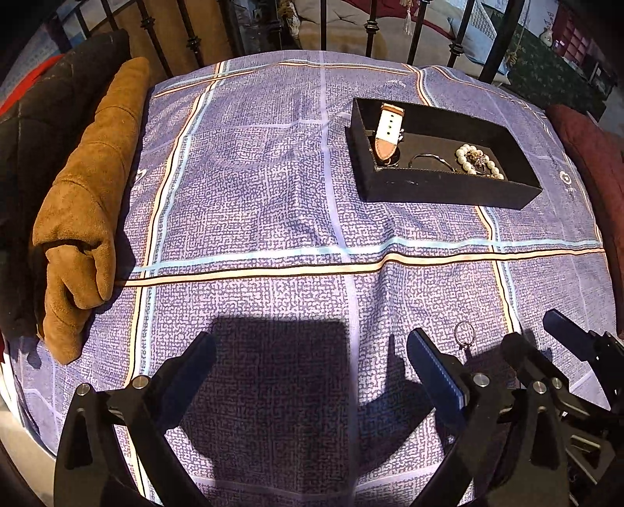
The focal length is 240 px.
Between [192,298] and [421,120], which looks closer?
[192,298]

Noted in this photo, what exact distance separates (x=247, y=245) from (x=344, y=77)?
0.894ft

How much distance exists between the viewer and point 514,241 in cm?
17.6

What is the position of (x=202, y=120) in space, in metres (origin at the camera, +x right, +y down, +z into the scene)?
(-0.129, -0.168, 0.226)

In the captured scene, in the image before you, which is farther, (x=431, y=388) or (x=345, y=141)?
(x=345, y=141)

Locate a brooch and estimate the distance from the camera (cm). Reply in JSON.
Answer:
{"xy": [477, 160], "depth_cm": 20.2}

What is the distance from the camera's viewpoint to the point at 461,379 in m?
0.067

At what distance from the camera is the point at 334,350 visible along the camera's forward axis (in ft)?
0.470

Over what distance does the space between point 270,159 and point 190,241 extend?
10.1 cm

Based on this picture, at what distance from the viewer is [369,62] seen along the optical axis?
0.278 m

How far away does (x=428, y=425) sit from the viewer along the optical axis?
0.388ft

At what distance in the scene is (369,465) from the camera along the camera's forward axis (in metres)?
0.109

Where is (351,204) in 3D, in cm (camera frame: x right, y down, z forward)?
(3.2, -4.5, 18.2)

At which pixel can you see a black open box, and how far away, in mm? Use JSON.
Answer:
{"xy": [448, 187], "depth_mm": 166}

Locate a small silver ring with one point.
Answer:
(463, 335)

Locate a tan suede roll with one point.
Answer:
[85, 203]

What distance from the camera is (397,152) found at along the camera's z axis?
0.655ft

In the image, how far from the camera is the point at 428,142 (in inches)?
8.44

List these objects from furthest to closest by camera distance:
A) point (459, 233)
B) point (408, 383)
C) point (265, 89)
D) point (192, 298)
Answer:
point (265, 89) > point (459, 233) > point (192, 298) > point (408, 383)

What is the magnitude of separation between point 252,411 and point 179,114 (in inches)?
13.12

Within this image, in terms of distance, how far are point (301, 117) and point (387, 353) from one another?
0.231 m

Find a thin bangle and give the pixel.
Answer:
[431, 160]
